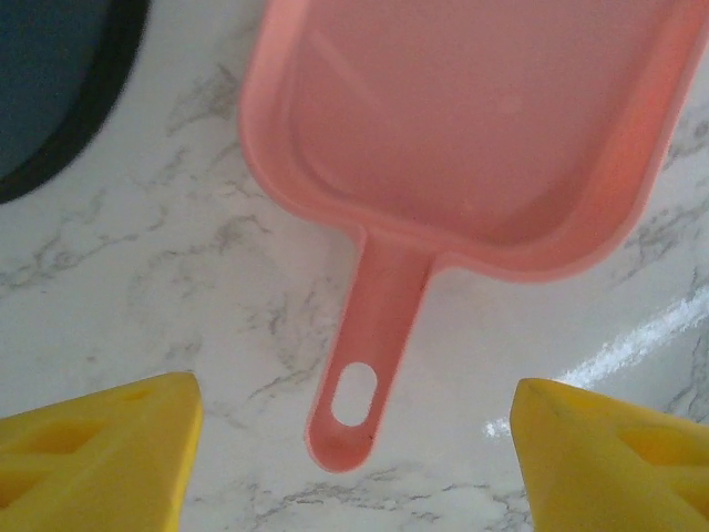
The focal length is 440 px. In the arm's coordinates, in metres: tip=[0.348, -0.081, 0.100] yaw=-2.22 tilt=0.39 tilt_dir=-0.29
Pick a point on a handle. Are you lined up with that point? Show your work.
Handle: at (392, 274)
Where the gripper would land: (380, 329)
Error right in the picture ≈ 0.003 m
Error up in the picture ≈ 0.019 m
Picture right, in the arm's axes = (cos(yaw), sin(yaw)) = (cos(-2.22), sin(-2.22)) = (-0.605, -0.797)
Picture up, in the arm's axes = (-sin(yaw), cos(yaw)) = (0.797, -0.605)
Move = error right × picture right + error up × picture up = 0.003 × (-0.605, -0.797) + 0.019 × (0.797, -0.605) = (0.013, -0.014) m
Goal = tip + move = (0.348, -0.081) + (0.013, -0.014) = (0.361, -0.095) m
Distance to move = √(0.013² + (-0.014)²) = 0.019 m
Lined up (within 0.02 m)? 0.019 < 0.02, so yes
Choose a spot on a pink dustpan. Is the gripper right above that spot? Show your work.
Pink dustpan: at (483, 135)
Where the gripper would land: (380, 329)
Error right in the picture ≈ 0.035 m
Error up in the picture ≈ 0.068 m
Picture right, in the arm's axes = (cos(yaw), sin(yaw)) = (cos(-2.22), sin(-2.22)) = (-0.605, -0.797)
Picture up, in the arm's axes = (-sin(yaw), cos(yaw)) = (0.797, -0.605)
Move = error right × picture right + error up × picture up = 0.035 × (-0.605, -0.797) + 0.068 × (0.797, -0.605) = (0.033, -0.069) m
Goal = tip + move = (0.348, -0.081) + (0.033, -0.069) = (0.381, -0.150) m
Distance to move = √(0.033² + (-0.069)²) = 0.076 m
Lined up (within 0.02 m)? 0.076 ≥ 0.02, so no
